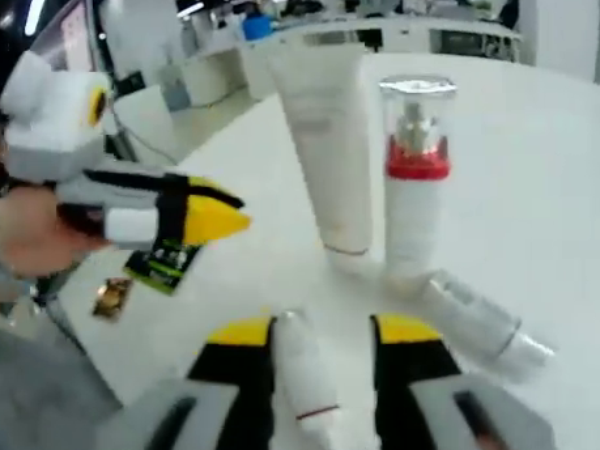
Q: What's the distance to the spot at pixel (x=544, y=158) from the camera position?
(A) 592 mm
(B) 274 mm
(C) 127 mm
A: (B) 274 mm
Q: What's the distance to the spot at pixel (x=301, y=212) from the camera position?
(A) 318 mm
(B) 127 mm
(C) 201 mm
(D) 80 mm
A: (A) 318 mm
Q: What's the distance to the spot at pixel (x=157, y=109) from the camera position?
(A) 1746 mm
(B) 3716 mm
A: (A) 1746 mm
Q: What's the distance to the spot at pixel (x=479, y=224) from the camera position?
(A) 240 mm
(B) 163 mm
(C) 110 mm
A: (A) 240 mm
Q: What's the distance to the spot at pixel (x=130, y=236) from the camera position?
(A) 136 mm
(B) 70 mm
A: (A) 136 mm
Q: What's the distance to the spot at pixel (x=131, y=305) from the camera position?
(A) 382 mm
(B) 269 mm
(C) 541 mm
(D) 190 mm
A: (B) 269 mm
